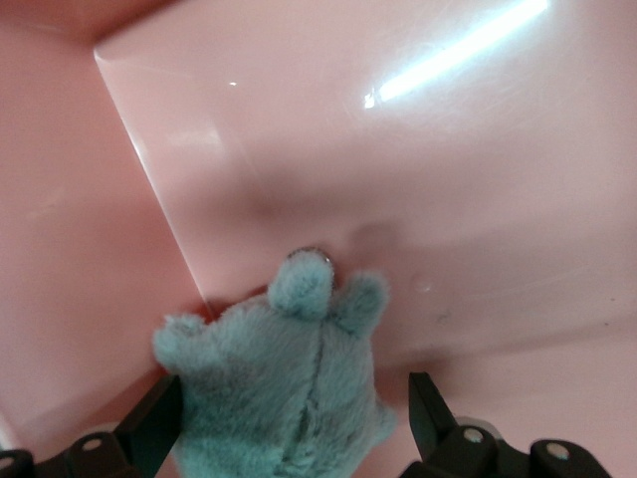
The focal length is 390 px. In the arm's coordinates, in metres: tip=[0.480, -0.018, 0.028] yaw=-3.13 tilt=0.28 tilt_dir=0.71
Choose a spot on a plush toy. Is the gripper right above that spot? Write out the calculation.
Plush toy: at (282, 402)
Spot straight below the gripper: (295, 380)
Error right in the image ~ 0.003 m
Error up in the image ~ 0.011 m (as if seen from straight overhead; perspective puts the point's pixel below the landing spot)
Image right, in the arm's axes = (cos(yaw), sin(yaw)) = (cos(-3.13), sin(-3.13)) = (-1.000, -0.012)
Image up, in the arm's axes = (-sin(yaw), cos(yaw)) = (0.012, -1.000)
Move = error right * image right + error up * image up = 0.003 * (-1.000, -0.012) + 0.011 * (0.012, -1.000) = (-0.003, -0.011) m
New position = tip + move = (0.480, -0.018) + (-0.003, -0.011) = (0.477, -0.029) m
Length of the move = sqrt((-0.003)**2 + (-0.011)**2) = 0.011 m
Lined up (within 0.02 m)? 0.011 < 0.02, so yes
